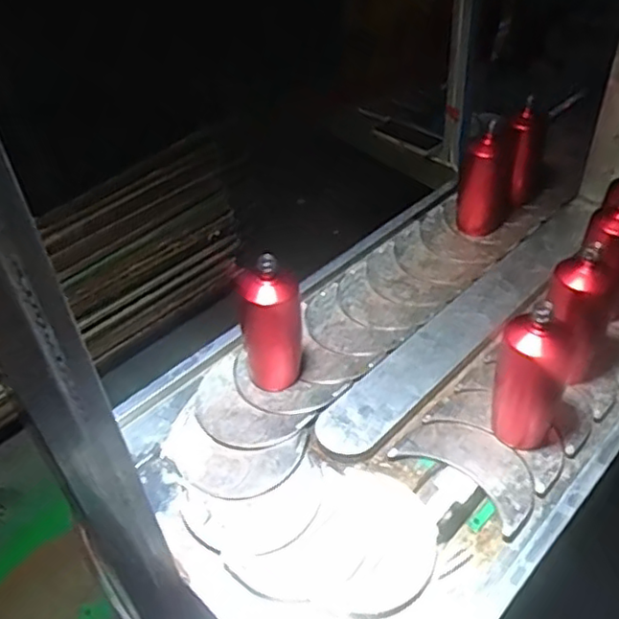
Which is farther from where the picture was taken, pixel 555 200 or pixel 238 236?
pixel 238 236

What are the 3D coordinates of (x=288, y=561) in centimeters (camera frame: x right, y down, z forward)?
(-2.3, 28.3, 72.8)

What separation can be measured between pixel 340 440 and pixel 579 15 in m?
1.429

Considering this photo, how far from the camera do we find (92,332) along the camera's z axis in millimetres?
1617

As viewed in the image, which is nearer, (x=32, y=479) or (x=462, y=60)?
(x=462, y=60)

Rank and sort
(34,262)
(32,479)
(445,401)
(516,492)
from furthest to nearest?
(32,479)
(445,401)
(516,492)
(34,262)

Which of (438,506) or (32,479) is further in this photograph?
(32,479)

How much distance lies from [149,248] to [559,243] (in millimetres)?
1022

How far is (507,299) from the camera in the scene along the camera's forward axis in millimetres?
1036

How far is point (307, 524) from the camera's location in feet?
2.486

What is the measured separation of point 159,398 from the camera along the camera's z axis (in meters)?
0.914

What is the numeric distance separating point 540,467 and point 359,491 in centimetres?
22.7

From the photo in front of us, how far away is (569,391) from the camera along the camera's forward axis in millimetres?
887

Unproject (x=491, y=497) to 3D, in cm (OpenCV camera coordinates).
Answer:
(21.8, 22.6, 78.0)

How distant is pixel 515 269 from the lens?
42.60 inches

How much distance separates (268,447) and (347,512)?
13.5 cm

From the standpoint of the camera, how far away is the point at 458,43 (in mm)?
1243

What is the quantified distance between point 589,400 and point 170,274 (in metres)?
1.200

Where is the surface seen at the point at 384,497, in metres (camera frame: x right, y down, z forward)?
(0.092, 0.230, 0.793)

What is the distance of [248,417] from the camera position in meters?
0.881

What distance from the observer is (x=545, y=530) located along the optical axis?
73.4 cm

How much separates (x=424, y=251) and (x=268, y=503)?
0.559 meters

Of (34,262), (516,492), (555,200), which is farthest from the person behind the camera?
(555,200)
